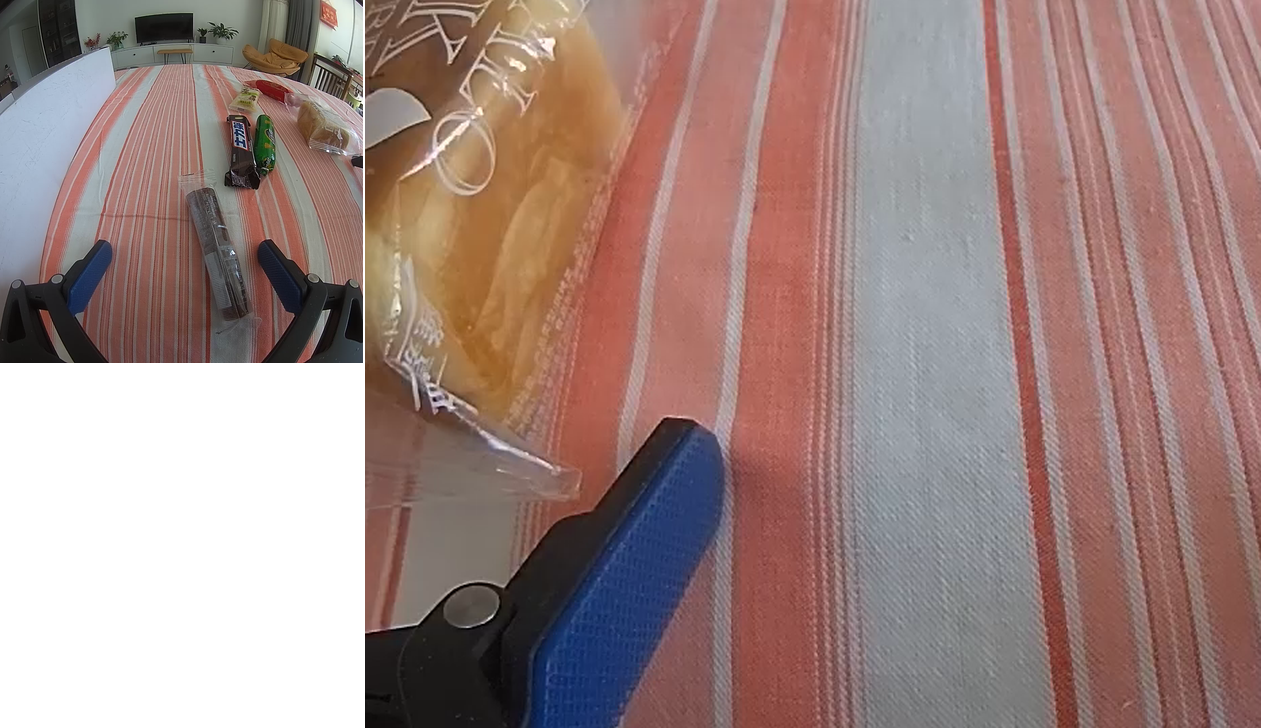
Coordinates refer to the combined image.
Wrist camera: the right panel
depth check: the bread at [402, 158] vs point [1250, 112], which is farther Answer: I think point [1250, 112].
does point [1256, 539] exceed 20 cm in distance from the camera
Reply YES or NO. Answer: NO
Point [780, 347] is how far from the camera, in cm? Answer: Point [780, 347] sits about 13.1 cm away.
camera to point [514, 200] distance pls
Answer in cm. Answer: Maybe 12.1 cm.
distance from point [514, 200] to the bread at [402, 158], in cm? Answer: Roughly 2.1 cm in a straight line.
